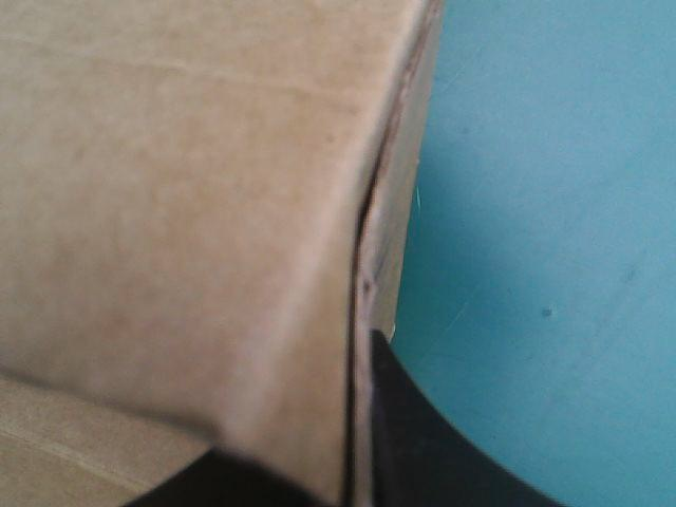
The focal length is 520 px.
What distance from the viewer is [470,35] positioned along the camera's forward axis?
23.5 centimetres

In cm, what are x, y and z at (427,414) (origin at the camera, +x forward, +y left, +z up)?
(8.3, -1.4, -3.0)

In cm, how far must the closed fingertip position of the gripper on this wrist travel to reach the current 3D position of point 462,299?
12.8

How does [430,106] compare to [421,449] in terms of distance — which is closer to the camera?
[421,449]

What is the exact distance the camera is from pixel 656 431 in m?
0.22

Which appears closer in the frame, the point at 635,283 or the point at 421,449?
the point at 421,449

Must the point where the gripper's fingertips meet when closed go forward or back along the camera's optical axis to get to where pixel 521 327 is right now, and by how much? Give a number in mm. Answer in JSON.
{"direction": "forward", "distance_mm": 109}

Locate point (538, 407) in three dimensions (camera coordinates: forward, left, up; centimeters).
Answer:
(23.0, -8.8, -7.8)

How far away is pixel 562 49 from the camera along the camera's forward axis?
0.23 metres

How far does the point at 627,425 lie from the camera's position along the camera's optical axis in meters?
0.22

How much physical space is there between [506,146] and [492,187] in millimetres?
19

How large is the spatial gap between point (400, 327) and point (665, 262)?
11.4 centimetres

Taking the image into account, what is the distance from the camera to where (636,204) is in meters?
0.22

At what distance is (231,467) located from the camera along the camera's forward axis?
6.7 cm

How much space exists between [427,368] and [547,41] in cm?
15.4

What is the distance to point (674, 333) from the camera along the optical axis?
8.54 inches

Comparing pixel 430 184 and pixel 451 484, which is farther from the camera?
pixel 430 184

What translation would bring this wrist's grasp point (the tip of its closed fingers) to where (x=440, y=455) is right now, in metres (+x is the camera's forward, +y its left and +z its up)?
(-0.051, -0.013, 0.001)

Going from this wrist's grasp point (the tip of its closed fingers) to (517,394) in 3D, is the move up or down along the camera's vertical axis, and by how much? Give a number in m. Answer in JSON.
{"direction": "down", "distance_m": 0.041}

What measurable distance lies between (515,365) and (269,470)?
0.622 feet

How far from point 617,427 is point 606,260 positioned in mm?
71

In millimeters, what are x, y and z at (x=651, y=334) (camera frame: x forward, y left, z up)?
(219, -131, -44)

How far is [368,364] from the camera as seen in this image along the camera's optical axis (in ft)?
0.33

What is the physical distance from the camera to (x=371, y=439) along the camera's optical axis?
0.08 m

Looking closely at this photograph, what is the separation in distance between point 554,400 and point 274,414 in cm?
18.5
